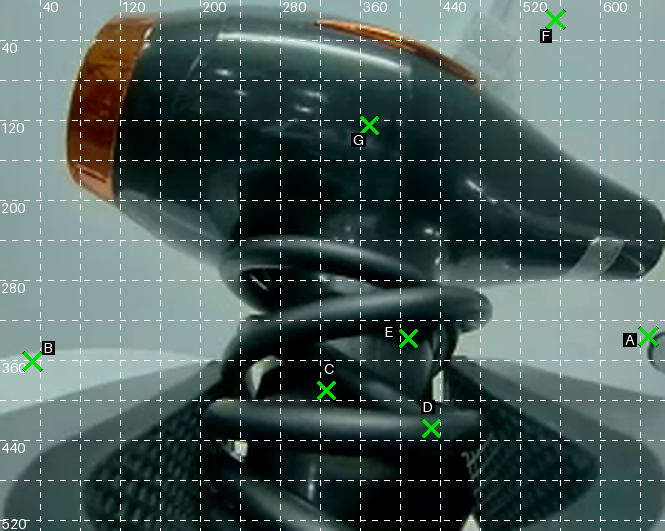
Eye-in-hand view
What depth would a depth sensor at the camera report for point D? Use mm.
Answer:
93mm
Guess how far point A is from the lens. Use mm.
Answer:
732mm
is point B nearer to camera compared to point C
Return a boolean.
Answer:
False
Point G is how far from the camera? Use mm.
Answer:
97mm
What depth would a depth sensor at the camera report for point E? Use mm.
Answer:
104mm
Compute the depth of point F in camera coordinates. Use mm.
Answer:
508mm
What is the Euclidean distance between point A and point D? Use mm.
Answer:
933mm
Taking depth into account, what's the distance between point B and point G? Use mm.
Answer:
469mm
